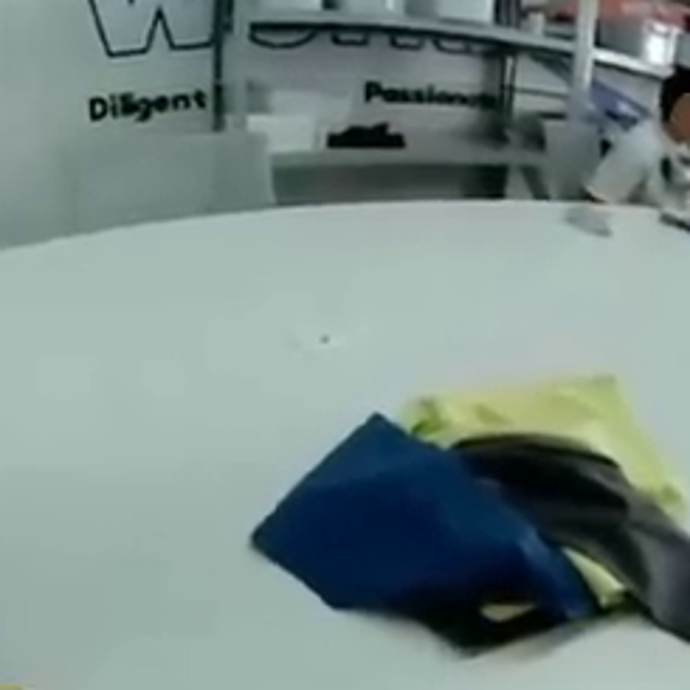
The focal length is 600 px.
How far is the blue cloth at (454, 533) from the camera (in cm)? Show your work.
True size ~ 8.7 cm
Endpoints: (394, 612), (489, 489)
Size in pixels = sqrt((489 - 394)**2 + (612 - 489)**2) = 155 px
Distance = focal length * true size / size in pixels = 600 * 8.7 / 155 = 33.7 cm
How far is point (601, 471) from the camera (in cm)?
37.7
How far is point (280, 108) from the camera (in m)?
2.089
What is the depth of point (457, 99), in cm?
279.3
